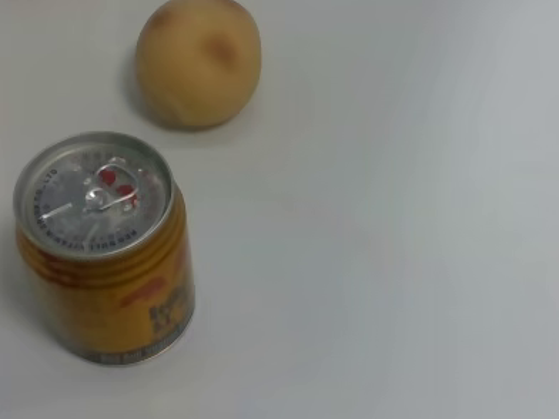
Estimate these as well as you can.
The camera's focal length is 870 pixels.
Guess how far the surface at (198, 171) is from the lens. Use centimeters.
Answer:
Somewhere near 45.7 centimeters.
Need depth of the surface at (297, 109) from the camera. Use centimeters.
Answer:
That's 48.6 centimeters.
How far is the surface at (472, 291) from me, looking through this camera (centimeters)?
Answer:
Depth: 42.1 centimeters.
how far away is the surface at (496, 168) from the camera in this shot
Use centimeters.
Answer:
The camera is 46.7 centimeters from the surface at (496, 168).
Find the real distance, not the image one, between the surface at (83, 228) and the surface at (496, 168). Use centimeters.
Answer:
About 23.6 centimeters.
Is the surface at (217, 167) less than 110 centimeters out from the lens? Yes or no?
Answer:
Yes.
